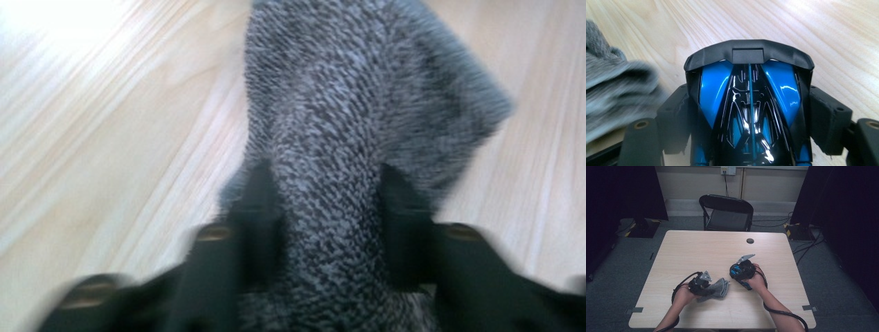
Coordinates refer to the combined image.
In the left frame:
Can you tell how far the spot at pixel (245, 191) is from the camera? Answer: Close to 8.4 cm.
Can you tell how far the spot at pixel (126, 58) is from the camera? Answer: Close to 13.9 cm.
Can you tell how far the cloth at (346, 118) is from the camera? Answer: Close to 8.4 cm.
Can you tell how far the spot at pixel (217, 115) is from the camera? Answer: Close to 13.1 cm.
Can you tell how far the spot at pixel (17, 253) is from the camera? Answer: Close to 11.2 cm.
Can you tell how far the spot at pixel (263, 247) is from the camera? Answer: Close to 7.4 cm.
